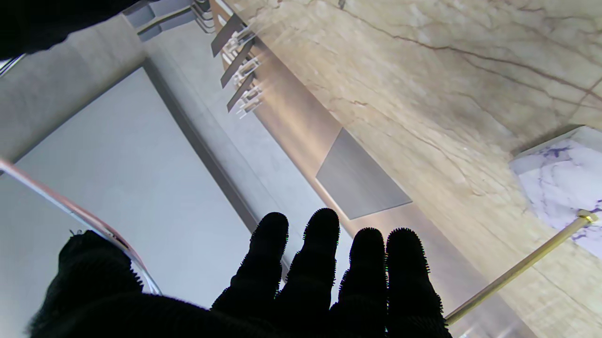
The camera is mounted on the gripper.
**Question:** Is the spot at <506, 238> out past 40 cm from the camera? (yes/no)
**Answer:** no

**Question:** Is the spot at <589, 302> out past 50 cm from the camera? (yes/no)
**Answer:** no

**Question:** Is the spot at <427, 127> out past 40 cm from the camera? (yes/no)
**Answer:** no

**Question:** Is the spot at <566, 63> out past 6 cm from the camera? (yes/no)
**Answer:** yes

